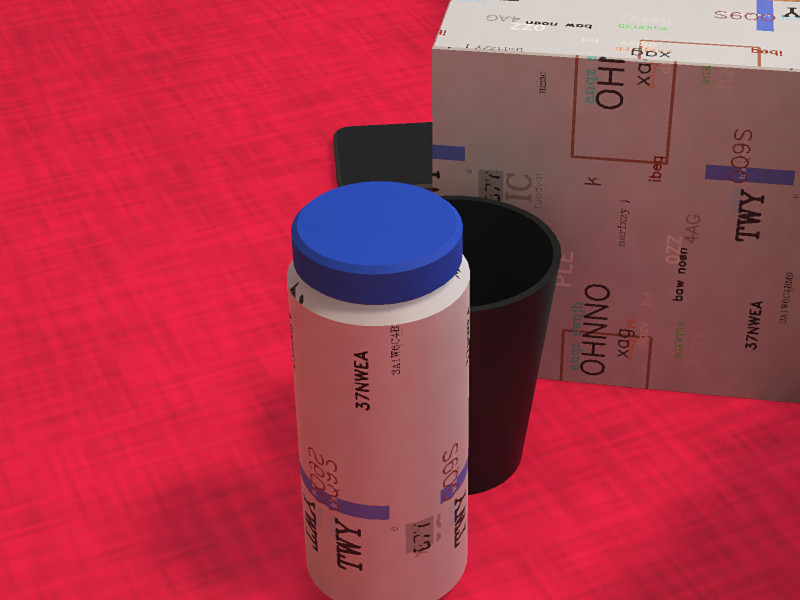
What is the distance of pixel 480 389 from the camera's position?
598 millimetres

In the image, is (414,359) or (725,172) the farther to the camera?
(725,172)

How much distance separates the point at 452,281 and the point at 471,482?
139 mm

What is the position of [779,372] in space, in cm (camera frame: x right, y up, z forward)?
(16.0, -3.1, 67.3)

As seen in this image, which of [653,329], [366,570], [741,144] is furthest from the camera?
[653,329]

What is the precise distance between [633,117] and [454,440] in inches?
6.15

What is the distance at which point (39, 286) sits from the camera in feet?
2.513

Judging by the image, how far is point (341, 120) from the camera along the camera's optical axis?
0.899 meters

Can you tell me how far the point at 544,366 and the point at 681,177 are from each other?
0.366ft

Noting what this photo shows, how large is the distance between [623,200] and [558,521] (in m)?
0.131

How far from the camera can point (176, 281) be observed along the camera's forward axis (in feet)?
2.518

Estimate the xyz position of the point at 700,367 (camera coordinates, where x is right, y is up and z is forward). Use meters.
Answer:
(0.128, -0.029, 0.679)

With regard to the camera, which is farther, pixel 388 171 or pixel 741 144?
pixel 388 171

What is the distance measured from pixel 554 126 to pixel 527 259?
53 millimetres

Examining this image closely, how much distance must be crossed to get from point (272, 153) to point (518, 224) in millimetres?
272

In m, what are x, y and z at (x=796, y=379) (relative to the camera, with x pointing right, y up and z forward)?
(0.168, -0.034, 0.674)

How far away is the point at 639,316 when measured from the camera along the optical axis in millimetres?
670

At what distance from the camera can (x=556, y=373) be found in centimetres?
69.5

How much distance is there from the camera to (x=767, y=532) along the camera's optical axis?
2.022 feet

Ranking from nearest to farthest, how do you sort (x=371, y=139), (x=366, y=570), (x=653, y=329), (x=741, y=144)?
(x=366, y=570) → (x=741, y=144) → (x=653, y=329) → (x=371, y=139)

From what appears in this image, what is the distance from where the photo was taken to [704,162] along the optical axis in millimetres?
624

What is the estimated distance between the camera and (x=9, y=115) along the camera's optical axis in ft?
2.991

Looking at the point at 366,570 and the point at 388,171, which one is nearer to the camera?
the point at 366,570
